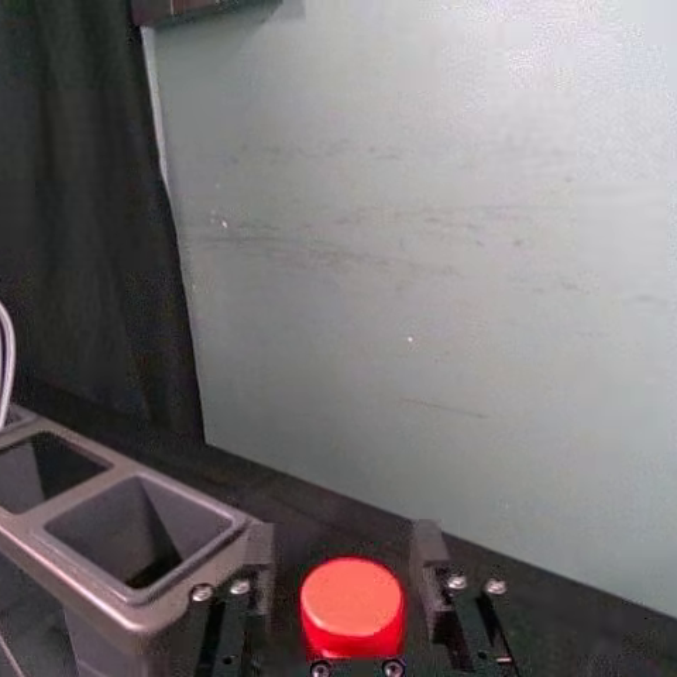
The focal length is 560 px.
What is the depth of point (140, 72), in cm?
84.5
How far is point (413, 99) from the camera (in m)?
0.646
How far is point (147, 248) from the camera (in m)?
0.918
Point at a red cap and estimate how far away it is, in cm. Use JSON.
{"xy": [351, 607], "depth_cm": 15.4}
